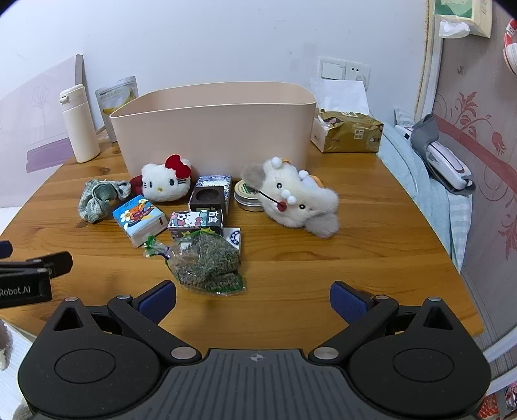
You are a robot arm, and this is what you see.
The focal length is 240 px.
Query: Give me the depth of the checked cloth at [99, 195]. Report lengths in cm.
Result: about 26.7 centimeters
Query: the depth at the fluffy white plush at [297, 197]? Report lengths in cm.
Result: about 24.1 centimeters
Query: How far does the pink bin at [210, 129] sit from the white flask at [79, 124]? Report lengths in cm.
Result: about 35.5 centimeters
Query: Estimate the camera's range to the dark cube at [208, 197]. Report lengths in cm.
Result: about 24.7 centimeters
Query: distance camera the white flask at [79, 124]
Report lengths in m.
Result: about 0.378 meters
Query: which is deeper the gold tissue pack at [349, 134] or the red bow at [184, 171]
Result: the gold tissue pack
